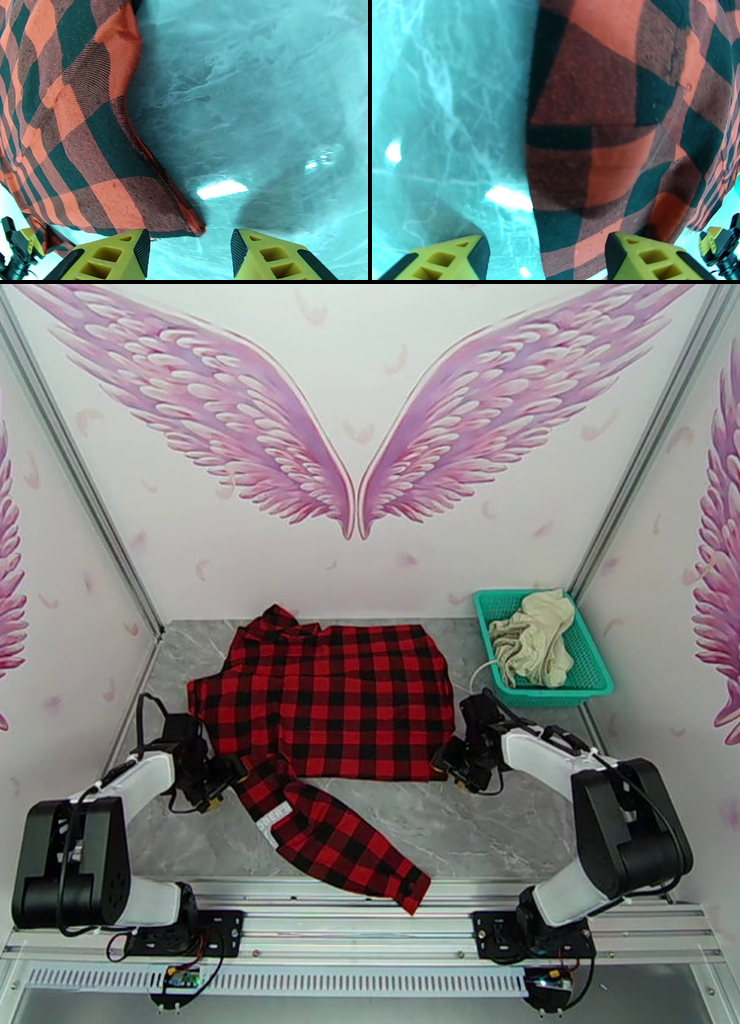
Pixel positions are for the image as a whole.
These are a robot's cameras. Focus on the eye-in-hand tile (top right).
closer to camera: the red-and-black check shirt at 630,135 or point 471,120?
Point 471,120
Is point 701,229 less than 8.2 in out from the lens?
No
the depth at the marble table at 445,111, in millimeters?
59 mm
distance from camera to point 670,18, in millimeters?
81 mm
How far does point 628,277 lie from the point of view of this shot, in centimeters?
6.1 cm
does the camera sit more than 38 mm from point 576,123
Yes
